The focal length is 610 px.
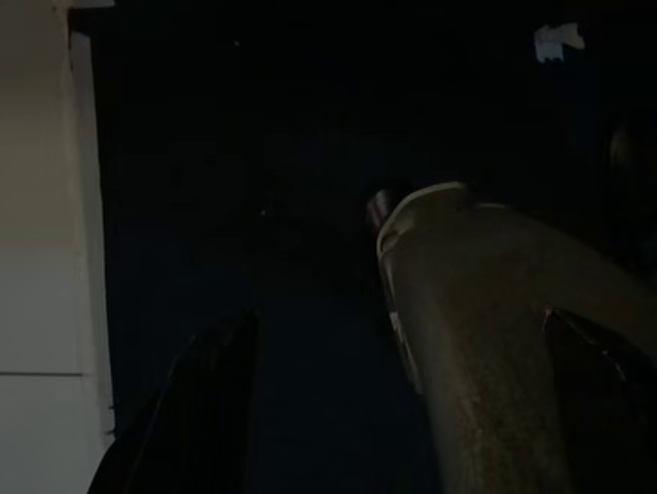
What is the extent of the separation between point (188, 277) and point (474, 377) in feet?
1.754

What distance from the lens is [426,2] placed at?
58.5cm

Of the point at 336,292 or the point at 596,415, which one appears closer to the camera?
the point at 596,415

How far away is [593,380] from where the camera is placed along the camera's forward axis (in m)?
0.089

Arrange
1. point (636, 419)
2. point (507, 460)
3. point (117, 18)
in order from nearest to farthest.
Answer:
point (636, 419), point (507, 460), point (117, 18)

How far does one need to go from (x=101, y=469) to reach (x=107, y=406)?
0.636m

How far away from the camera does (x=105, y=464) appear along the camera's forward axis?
0.075 m

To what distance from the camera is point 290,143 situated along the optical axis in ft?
1.980

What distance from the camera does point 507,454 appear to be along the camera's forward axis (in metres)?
0.107

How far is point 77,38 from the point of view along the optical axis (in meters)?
0.599

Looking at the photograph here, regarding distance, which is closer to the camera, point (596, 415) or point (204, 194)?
point (596, 415)

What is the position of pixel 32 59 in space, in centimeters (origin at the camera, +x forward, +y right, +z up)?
(60.4, -28.3, 17.9)

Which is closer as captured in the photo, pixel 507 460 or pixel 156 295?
pixel 507 460

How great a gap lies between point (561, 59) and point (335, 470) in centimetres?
48.0

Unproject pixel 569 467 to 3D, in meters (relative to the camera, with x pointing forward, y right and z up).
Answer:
(0.095, 0.039, -0.036)

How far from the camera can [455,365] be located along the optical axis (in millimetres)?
133

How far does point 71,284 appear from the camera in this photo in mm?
641

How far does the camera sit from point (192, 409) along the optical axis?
3.20 inches

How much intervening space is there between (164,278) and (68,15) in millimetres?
265

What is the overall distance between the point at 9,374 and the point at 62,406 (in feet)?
0.206

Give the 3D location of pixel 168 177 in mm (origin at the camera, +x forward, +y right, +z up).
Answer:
(610, -156, 68)

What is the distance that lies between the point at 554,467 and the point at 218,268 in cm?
55.0

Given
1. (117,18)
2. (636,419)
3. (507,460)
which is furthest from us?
(117,18)
